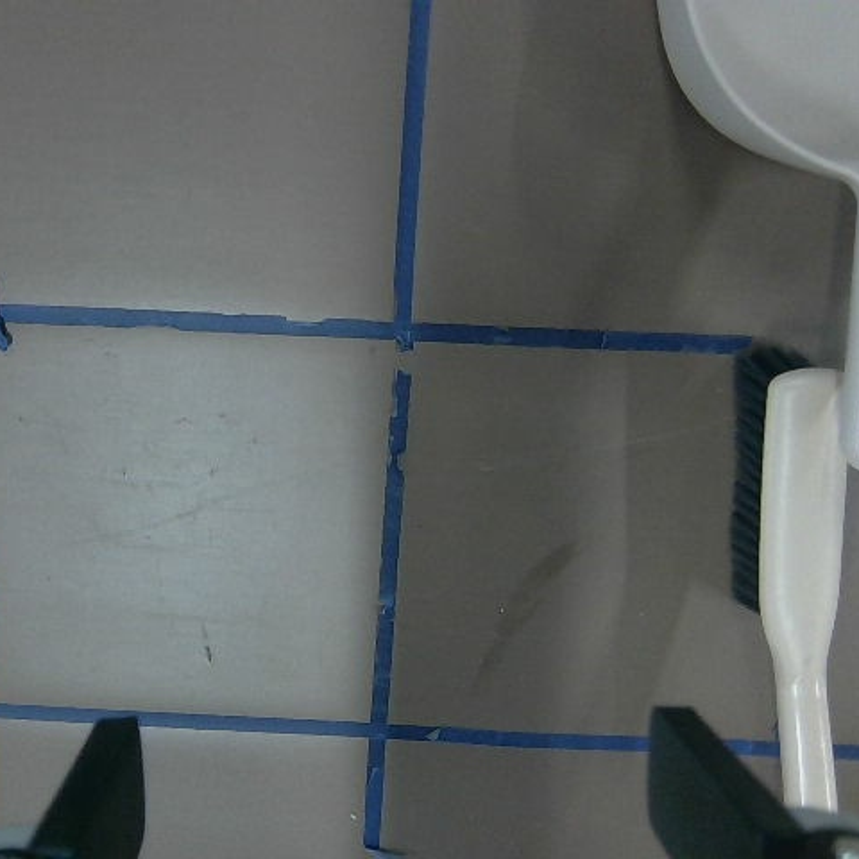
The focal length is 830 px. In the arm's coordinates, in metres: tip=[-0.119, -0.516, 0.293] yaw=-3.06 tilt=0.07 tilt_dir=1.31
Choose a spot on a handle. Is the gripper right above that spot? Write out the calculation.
Handle: pixel (806, 466)
Where the gripper would land: (365, 440)
Offset right in the image ≈ 0.211 m
Offset up in the image ≈ -0.006 m
Image right, in the arm's axes = (cos(yaw), sin(yaw)) = (cos(-3.06), sin(-3.06)) = (-0.997, -0.082)
Image up, in the arm's axes = (-sin(yaw), cos(yaw)) = (0.082, -0.997)
Move = offset right · image right + offset up · image up = 0.211 · (-0.997, -0.082) + (-0.006) · (0.082, -0.997) = (-0.211, -0.011) m
New position = tip + move = (-0.119, -0.516) + (-0.211, -0.011) = (-0.330, -0.527) m
Length of the move = √((-0.211)² + (-0.011)²) = 0.211 m
Lined up (within 0.02 m)? 0.211 ≥ 0.02, so no
